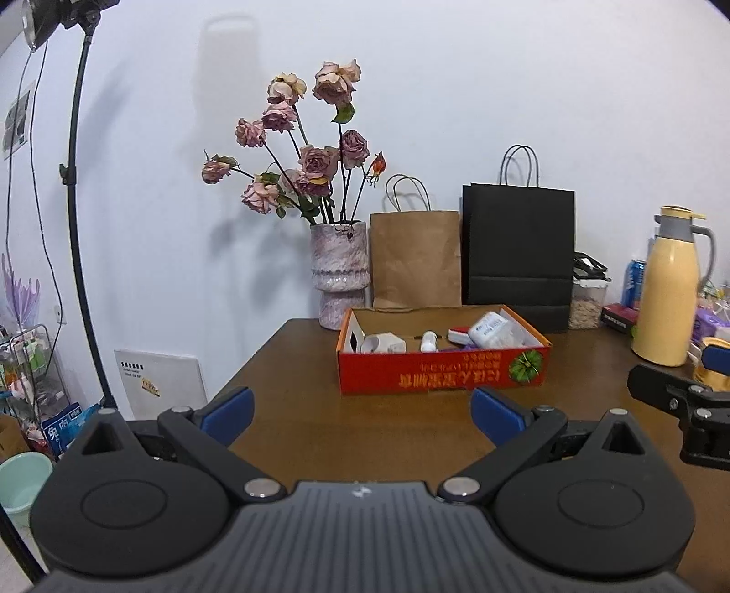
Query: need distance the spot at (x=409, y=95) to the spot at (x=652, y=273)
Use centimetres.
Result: It's about 67.9 cm.
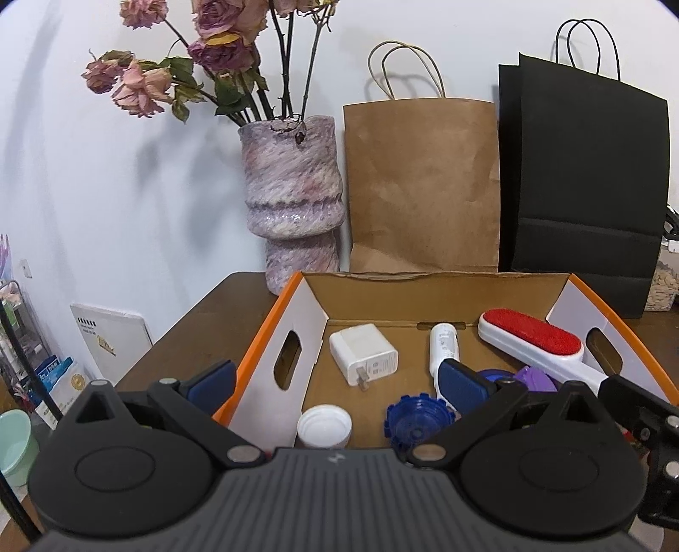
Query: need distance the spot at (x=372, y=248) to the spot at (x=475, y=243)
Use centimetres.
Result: It's about 14.3 cm.
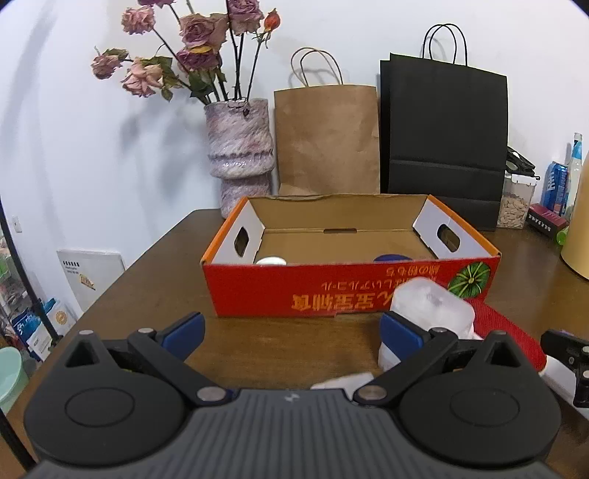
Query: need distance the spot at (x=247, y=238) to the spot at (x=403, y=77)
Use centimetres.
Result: It's about 38.5 cm.
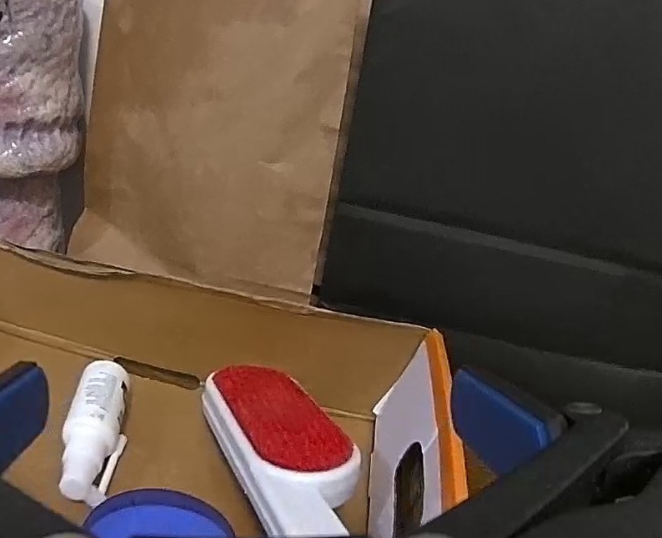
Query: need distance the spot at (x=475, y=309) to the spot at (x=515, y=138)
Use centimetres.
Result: It's about 10.5 cm.
